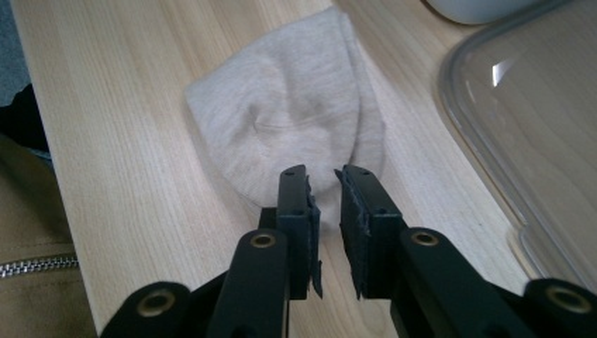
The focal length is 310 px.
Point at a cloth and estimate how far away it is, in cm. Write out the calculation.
Pixel: (282, 104)
Edge pixels: (259, 39), (334, 221)
Span in the image = √((334 - 259)² + (221 - 39)²) = 197 px
Real span ≈ 8.9 cm
Distance = focal length × real span / span in the image = 310 × 8.9 / 197 = 14.0 cm
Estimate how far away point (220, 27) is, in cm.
18.0
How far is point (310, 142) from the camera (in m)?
0.126
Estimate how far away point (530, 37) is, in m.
0.171
